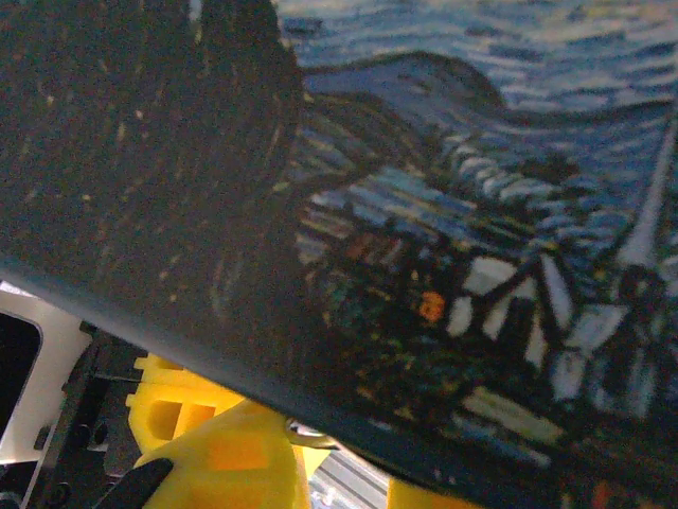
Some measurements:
<question>At what distance from the camera does the spot at [297, 187] appear?
[A] 5 centimetres [B] 3 centimetres</question>
<answer>[A] 5 centimetres</answer>
<question>Camera-to-spot at [33, 389] range?
[A] 6 centimetres [B] 3 centimetres [C] 12 centimetres</question>
<answer>[C] 12 centimetres</answer>
<question>How distant is the spot at [33, 389] from the spot at [297, 187]?
[A] 11 centimetres [B] 8 centimetres</question>
<answer>[A] 11 centimetres</answer>
